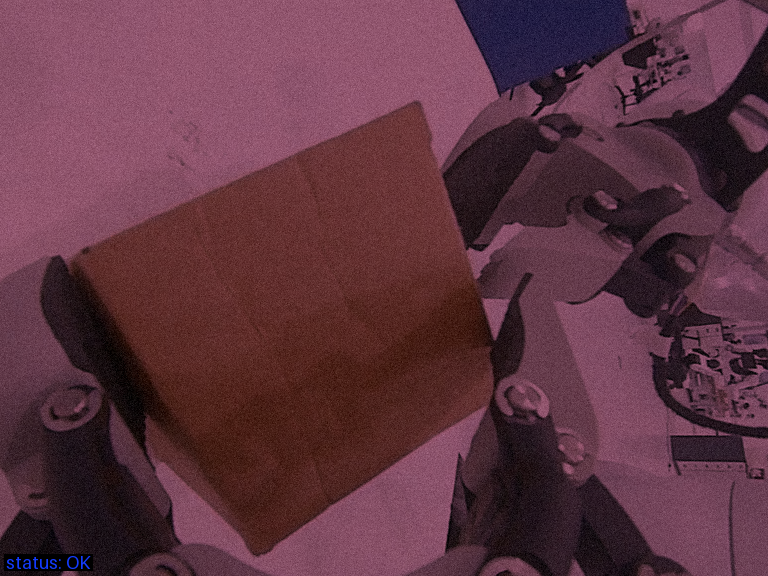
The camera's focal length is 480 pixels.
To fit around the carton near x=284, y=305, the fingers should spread 0.083 meters.
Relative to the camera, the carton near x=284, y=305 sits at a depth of 0.105 meters.
